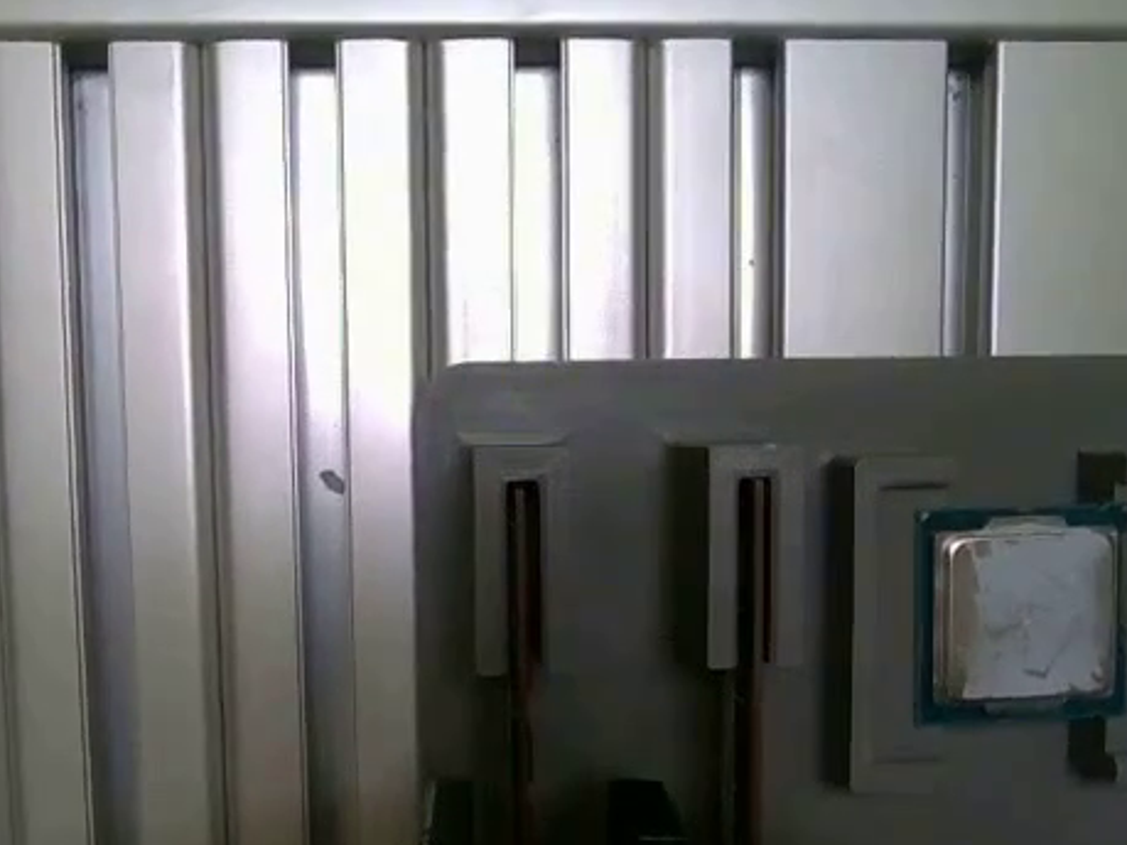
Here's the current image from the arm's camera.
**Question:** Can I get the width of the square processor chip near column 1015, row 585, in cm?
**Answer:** 4 centimetres

